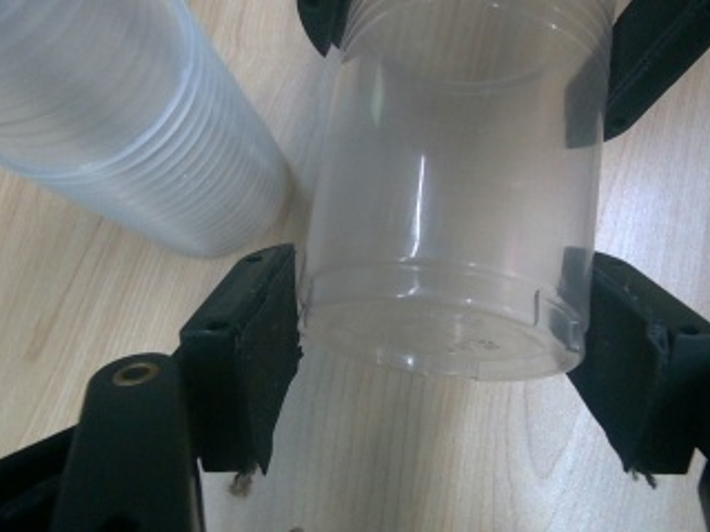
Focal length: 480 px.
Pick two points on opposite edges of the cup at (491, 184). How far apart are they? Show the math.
Real size ~ 4.6 cm
Opposite edges: (322, 170), (596, 194)
Size in the image = sqrt((596 - 322)**2 + (194 - 170)**2) = 275 px
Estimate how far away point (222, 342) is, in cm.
7.0
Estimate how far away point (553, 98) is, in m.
0.074
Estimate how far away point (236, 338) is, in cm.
7.1
